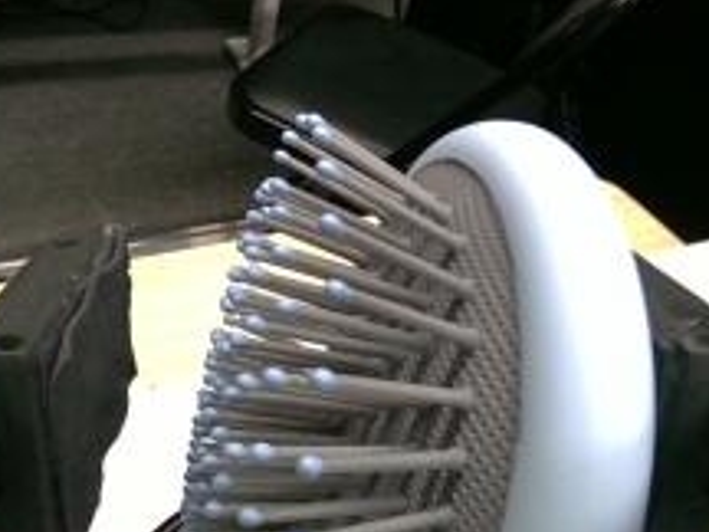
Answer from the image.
Q: Give the 3D distance separating the spot at pixel (444, 34) and the spot at pixel (132, 198).
1. 1.2 ft
2. 0.7 ft
3. 2.2 ft
4. 3.9 ft
A: 3
Q: Give the 3D distance separating the spot at pixel (608, 155) and the spot at pixel (123, 4).
1. 4.2 ft
2. 7.9 ft
A: 1
Q: Give the 3D distance separating the spot at pixel (625, 103) and the spot at pixel (185, 382).
1. 6.3 ft
2. 3.8 ft
A: 2
Q: Which of the spot at pixel (119, 451) and the spot at pixel (625, 103) is at the front, depth-wise?
1. the spot at pixel (119, 451)
2. the spot at pixel (625, 103)
A: 1
Q: Given 3 ft, is the spot at pixel (132, 198) nearer the camera than that?
1. Yes
2. No
A: 2
